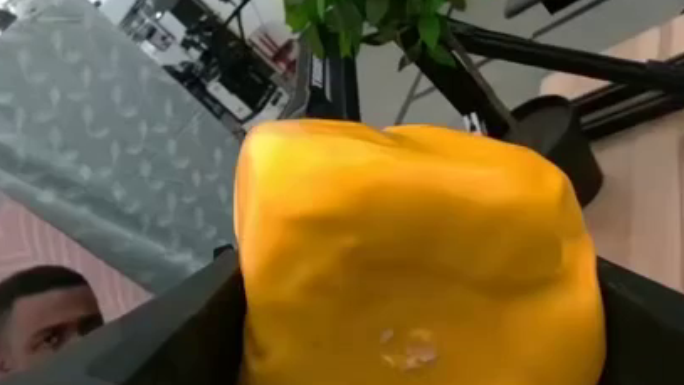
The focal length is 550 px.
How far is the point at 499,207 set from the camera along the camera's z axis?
7.8cm

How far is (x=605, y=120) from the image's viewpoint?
644 mm

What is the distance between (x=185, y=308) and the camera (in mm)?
79

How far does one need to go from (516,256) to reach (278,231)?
0.116ft

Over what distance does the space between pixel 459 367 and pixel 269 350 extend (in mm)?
29

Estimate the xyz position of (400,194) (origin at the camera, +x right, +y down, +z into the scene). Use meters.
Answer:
(0.009, 0.000, 0.078)

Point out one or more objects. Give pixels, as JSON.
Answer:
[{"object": "person", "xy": [39, 315]}]

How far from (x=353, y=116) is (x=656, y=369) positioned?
2.572ft

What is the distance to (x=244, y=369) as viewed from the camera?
9.1 centimetres

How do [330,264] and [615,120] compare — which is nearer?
[330,264]

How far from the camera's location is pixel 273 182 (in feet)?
0.275

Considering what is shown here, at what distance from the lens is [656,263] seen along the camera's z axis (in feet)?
1.601

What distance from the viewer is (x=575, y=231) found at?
85 millimetres

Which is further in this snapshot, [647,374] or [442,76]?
[442,76]

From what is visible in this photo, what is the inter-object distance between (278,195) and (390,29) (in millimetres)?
426

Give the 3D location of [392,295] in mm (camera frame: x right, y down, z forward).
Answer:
(8, 15, 83)

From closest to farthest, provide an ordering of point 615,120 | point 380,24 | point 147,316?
point 147,316, point 380,24, point 615,120

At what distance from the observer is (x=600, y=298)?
0.290 feet
